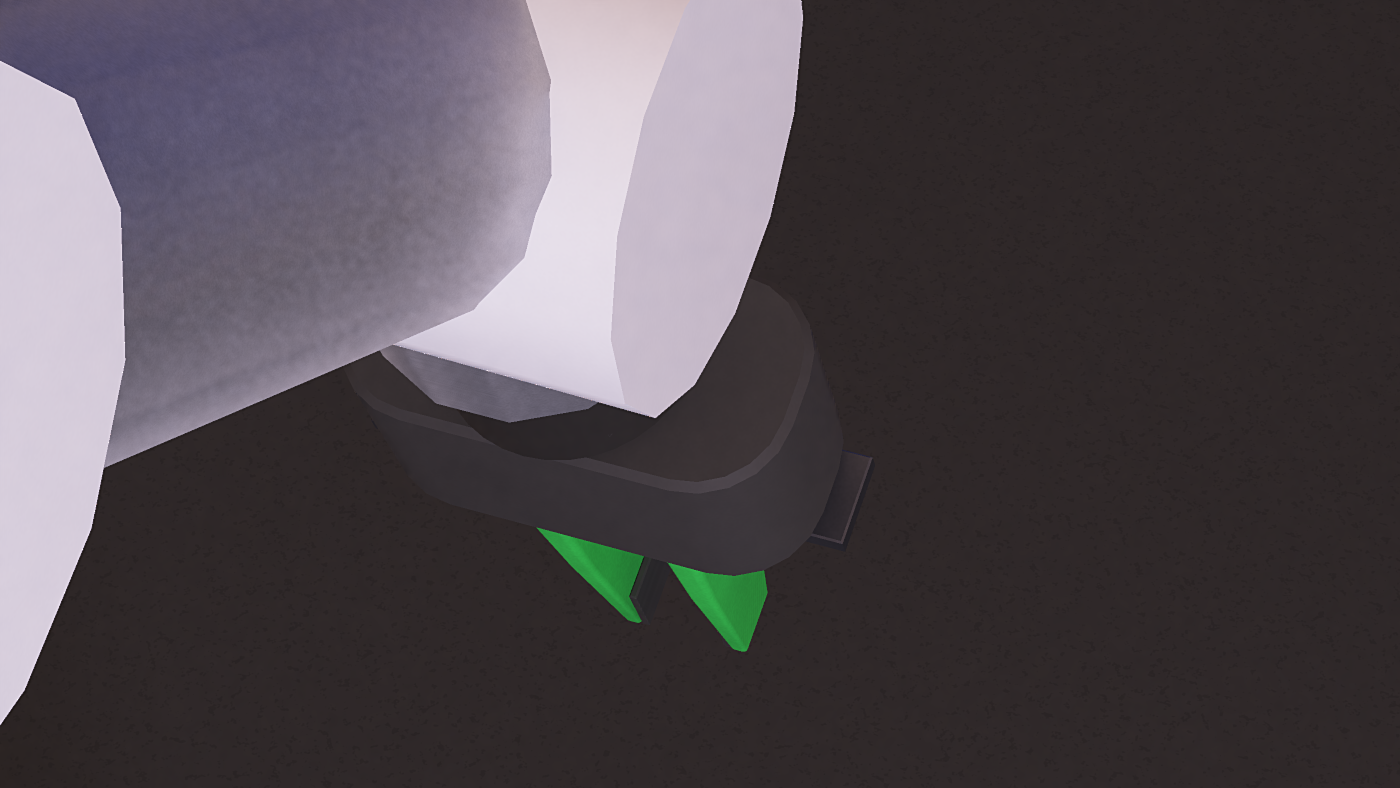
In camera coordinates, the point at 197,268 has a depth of 499 mm.
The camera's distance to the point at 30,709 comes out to 1144 mm.
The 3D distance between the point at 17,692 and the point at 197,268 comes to 84 mm.
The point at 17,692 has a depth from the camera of 437 mm.
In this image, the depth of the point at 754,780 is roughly 1119 mm.
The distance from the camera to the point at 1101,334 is 1264 mm.
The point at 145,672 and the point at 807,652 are 223 mm apart.
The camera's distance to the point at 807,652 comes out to 1157 mm.
